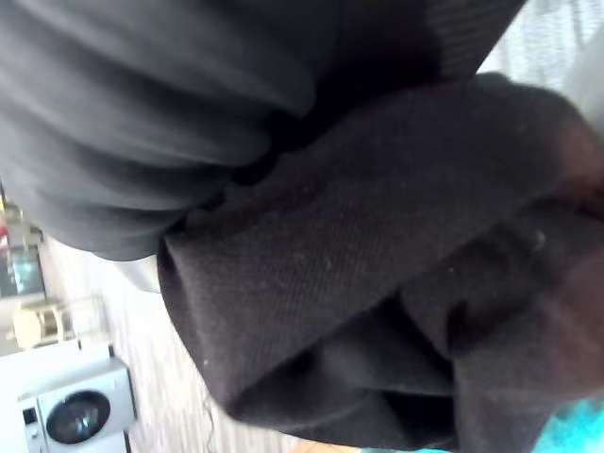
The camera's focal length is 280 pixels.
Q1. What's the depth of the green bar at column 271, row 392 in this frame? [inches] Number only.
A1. not in the image

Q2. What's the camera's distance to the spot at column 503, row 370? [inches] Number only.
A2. 2.4

